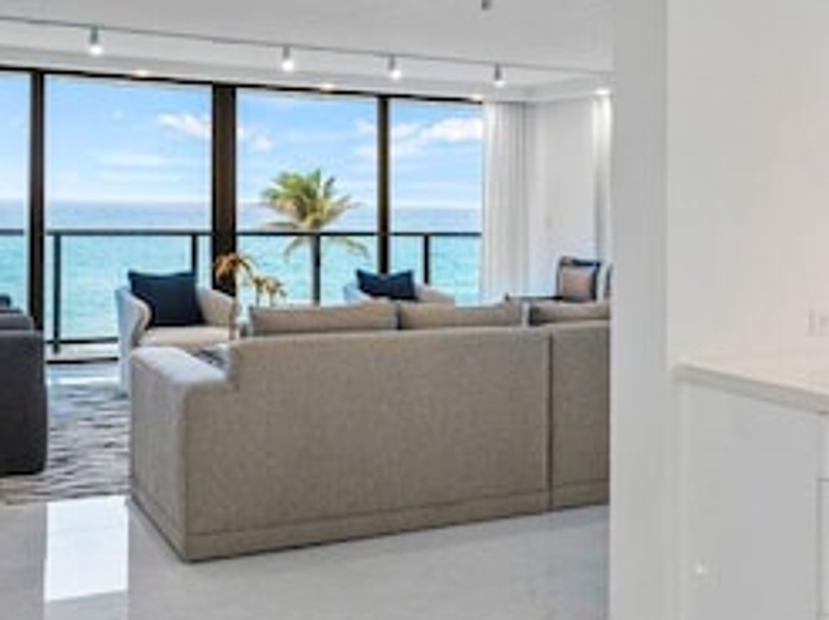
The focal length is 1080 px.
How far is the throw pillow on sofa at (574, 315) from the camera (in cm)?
497.3
